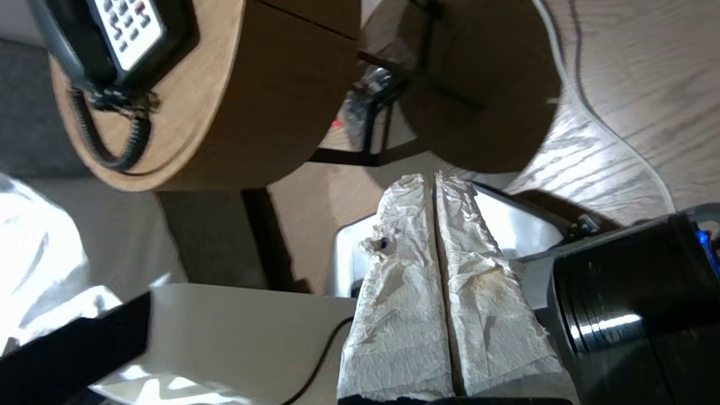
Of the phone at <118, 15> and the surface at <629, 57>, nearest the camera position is the phone at <118, 15>.
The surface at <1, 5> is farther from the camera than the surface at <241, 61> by 39.6 cm.
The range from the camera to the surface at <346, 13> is 46.3 cm.
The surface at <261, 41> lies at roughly 39.5 cm from the camera.
